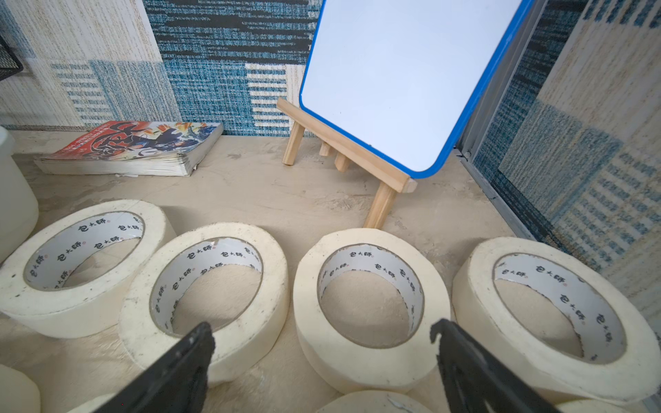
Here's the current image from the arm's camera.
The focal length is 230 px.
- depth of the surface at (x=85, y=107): 447 mm.
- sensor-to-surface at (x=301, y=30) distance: 376 mm.
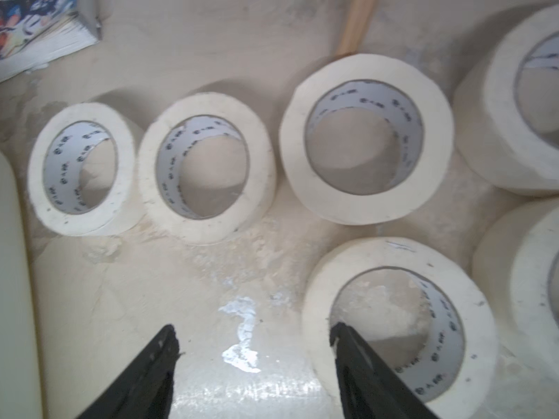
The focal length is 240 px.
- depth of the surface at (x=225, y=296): 210 mm.
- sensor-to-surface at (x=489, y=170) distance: 189 mm.
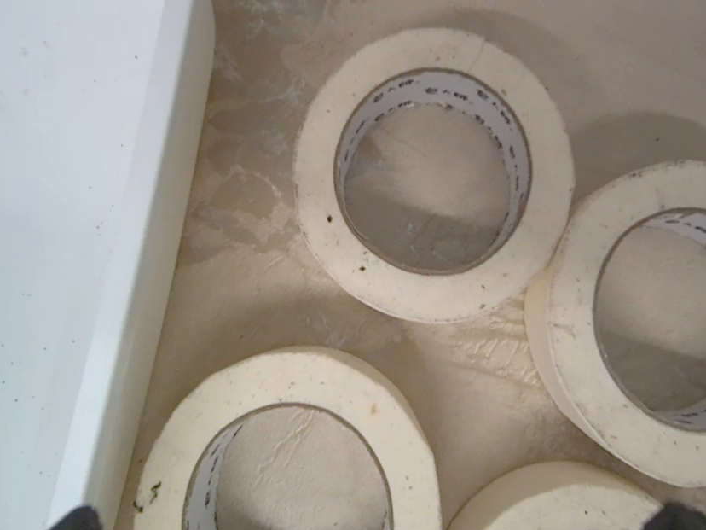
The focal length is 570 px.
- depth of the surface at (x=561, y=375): 222 mm.
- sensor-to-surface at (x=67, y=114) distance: 281 mm.
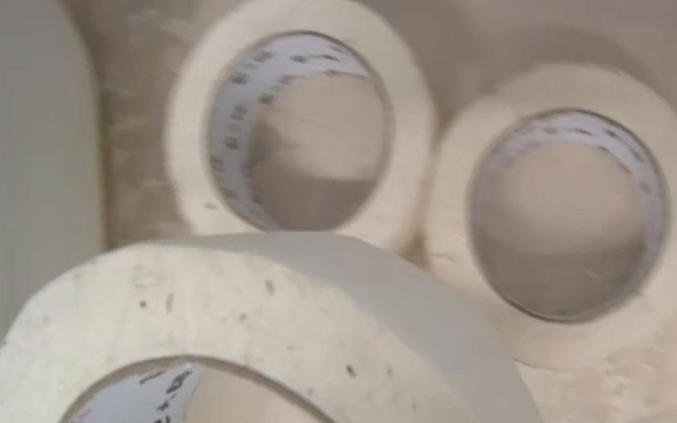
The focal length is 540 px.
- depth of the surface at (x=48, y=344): 105 mm.
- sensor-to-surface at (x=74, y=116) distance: 286 mm.
